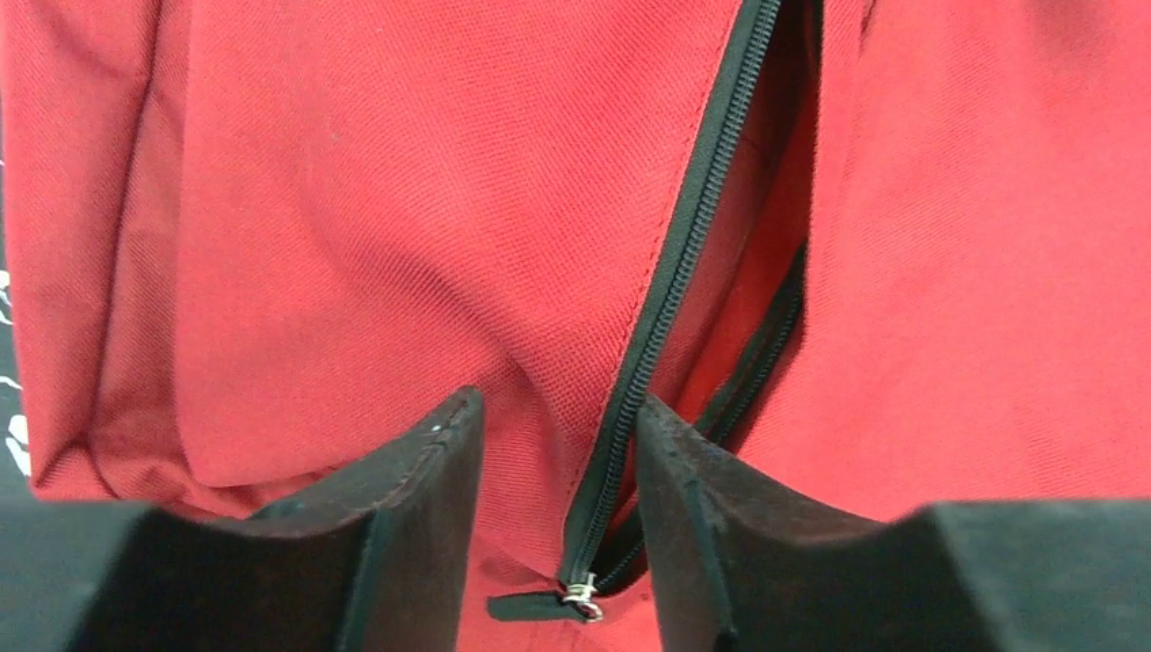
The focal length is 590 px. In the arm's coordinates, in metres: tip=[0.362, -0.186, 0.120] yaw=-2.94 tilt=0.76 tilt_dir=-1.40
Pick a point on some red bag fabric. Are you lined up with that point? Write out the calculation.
Red bag fabric: at (341, 193)
Spot straight below the gripper: (555, 401)
Offset right in the picture ~ -0.052 m
Offset up in the picture ~ 0.051 m
Picture right, in the arm's axes = (cos(yaw), sin(yaw)) = (cos(-2.94), sin(-2.94)) = (-0.980, -0.200)
Picture up, in the arm's axes = (-sin(yaw), cos(yaw)) = (0.200, -0.980)
Move = offset right * picture right + offset up * picture up = -0.052 * (-0.980, -0.200) + 0.051 * (0.200, -0.980) = (0.061, -0.040) m
New position = tip + move = (0.362, -0.186) + (0.061, -0.040) = (0.423, -0.226) m
Distance to move = sqrt(0.061**2 + (-0.040)**2) = 0.073 m
Lined up (within 0.02 m)? 0.073 >= 0.02, so no
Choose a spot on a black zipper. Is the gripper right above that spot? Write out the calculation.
Black zipper: at (544, 605)
Spot straight below the gripper: (555, 401)
Offset right in the picture ~ -0.002 m
Offset up in the picture ~ -0.075 m
Picture right, in the arm's axes = (cos(yaw), sin(yaw)) = (cos(-2.94), sin(-2.94)) = (-0.980, -0.200)
Picture up, in the arm's axes = (-sin(yaw), cos(yaw)) = (0.200, -0.980)
Move = offset right * picture right + offset up * picture up = -0.002 * (-0.980, -0.200) + (-0.075) * (0.200, -0.980) = (-0.013, 0.074) m
New position = tip + move = (0.362, -0.186) + (-0.013, 0.074) = (0.349, -0.112) m
Distance to move = sqrt((-0.013)**2 + 0.074**2) = 0.075 m
Lined up (within 0.02 m)? 0.075 >= 0.02, so no
